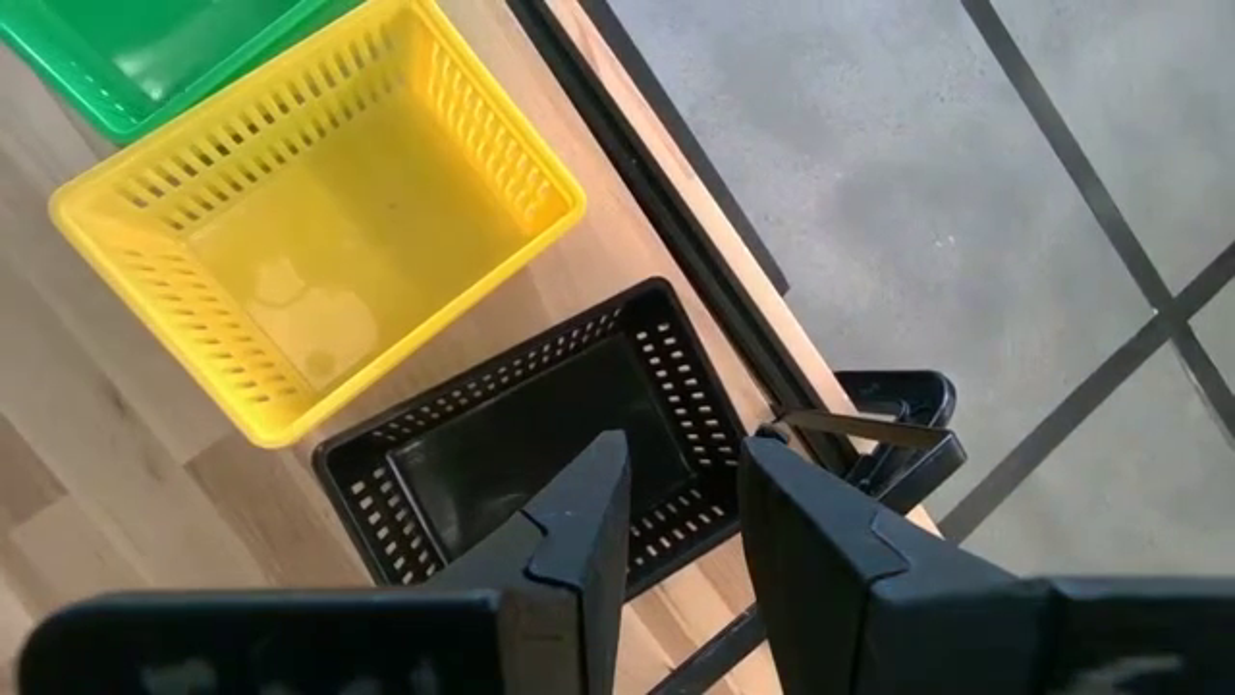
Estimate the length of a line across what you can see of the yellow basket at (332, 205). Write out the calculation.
Actual size: about 15.5 cm
Edge pixels: (156, 333), (487, 75)
Size in pixels = sqrt((487 - 156)^2 + (333 - 75)^2) = 420 px
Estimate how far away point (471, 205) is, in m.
0.309
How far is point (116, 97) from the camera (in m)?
0.269
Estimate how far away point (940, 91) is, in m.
1.451
